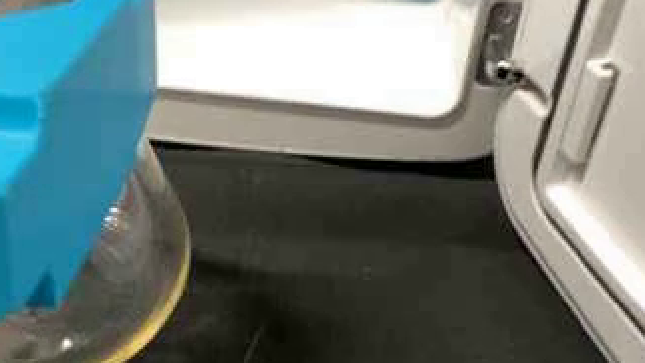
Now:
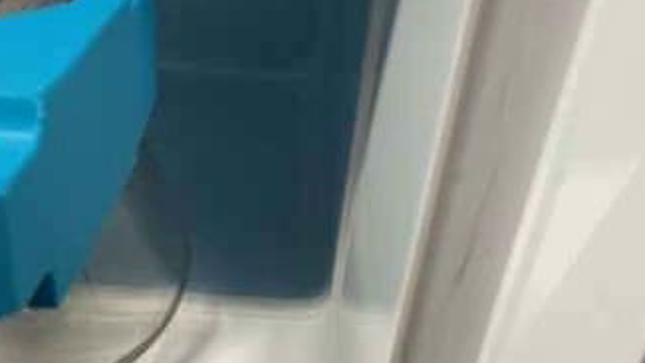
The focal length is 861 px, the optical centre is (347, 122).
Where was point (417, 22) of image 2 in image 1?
out of view
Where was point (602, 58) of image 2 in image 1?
out of view
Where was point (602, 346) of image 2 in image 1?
out of view
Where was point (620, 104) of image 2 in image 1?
out of view
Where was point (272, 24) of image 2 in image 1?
out of view
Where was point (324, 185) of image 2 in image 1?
out of view
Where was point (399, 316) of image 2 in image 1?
out of view
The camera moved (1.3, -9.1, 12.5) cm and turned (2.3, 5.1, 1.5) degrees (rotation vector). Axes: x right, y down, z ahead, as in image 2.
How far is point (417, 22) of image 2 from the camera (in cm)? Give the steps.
Same point in image 1: out of view, so can't triangulate
Depth ≈ 15.7 cm
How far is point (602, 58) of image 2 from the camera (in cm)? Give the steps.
Same point in image 1: out of view, so can't triangulate
Depth ≈ 11.0 cm
